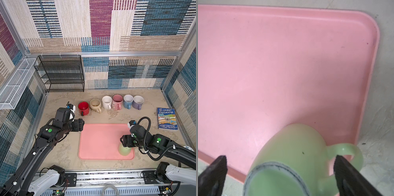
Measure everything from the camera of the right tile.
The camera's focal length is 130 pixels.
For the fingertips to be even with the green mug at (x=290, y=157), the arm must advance 1 cm.
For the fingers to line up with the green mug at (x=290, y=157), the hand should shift 1 cm to the right.
